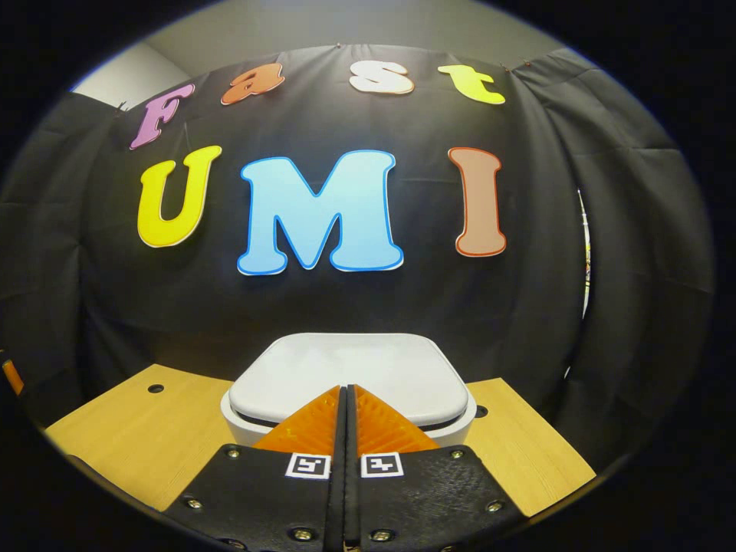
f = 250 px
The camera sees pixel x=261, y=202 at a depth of 47.0cm.
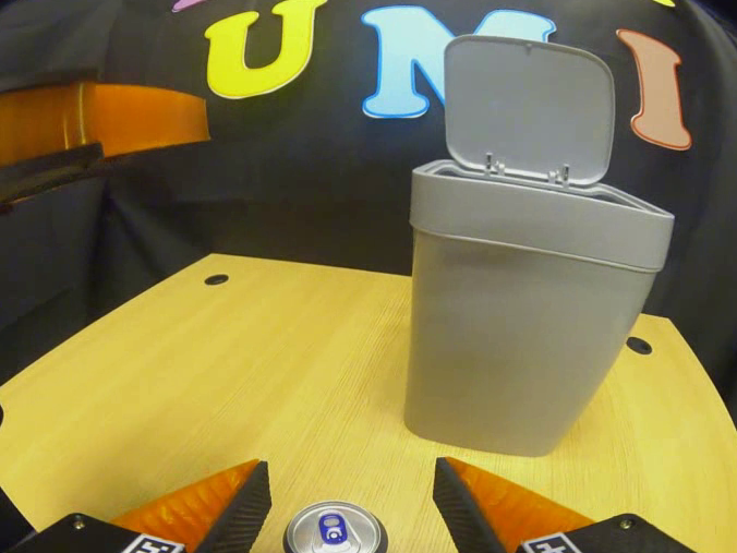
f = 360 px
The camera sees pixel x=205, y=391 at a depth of 36.7cm.
